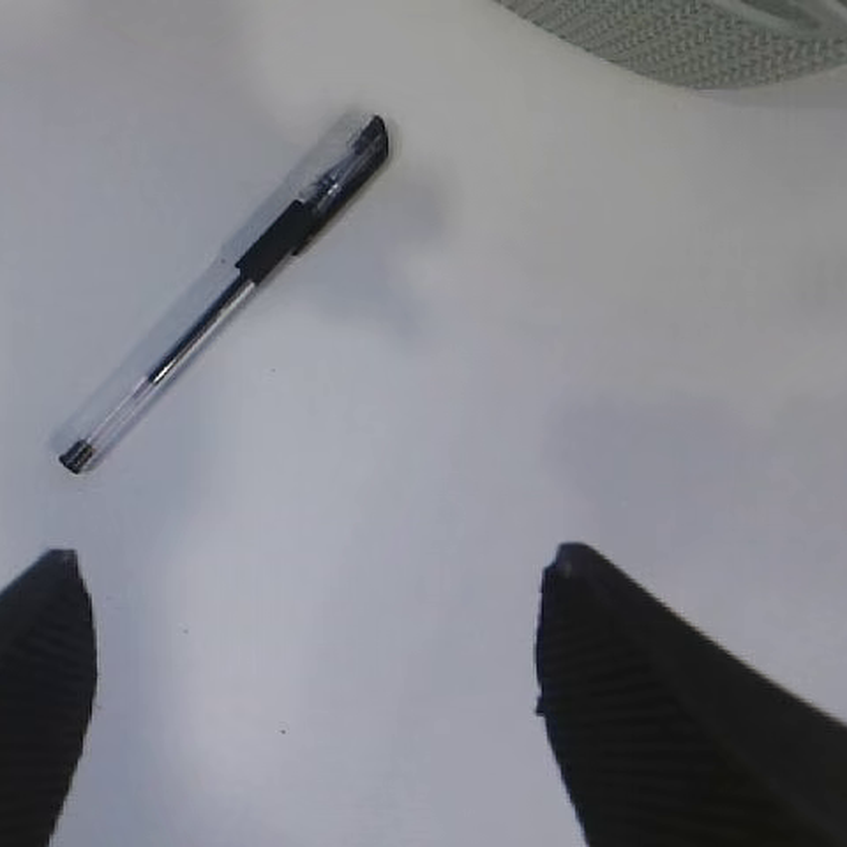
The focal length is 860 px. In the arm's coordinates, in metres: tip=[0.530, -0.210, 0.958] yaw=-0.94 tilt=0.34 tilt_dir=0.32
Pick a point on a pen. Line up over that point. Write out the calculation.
Pen: at (343, 163)
Going straight down, the gripper lands at: (248, 416)
Offset right in the image: about 0.032 m
Offset up in the image: about 0.082 m
Image right, in the arm's axes = (cos(yaw), sin(yaw)) = (cos(-0.94), sin(-0.94)) = (0.590, -0.808)
Image up, in the arm's axes = (-sin(yaw), cos(yaw)) = (0.808, 0.590)
Move = offset right * image right + offset up * image up = 0.032 * (0.590, -0.808) + 0.082 * (0.808, 0.590) = (0.085, 0.023) m
Goal = tip + move = (0.530, -0.210) + (0.085, 0.023) = (0.615, -0.187) m
Distance to move = sqrt(0.085^2 + 0.023^2) = 0.088 m
Already lined up (within 0.02 m)? 0.088 >= 0.02, so no
